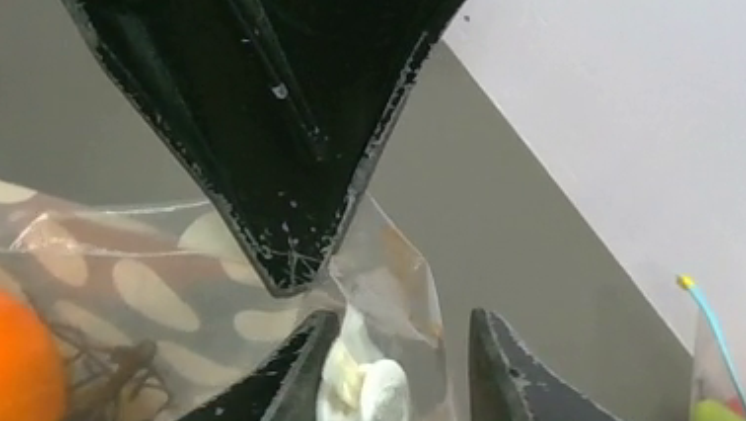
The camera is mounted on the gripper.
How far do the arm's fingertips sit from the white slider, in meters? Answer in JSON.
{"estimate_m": 0.034}
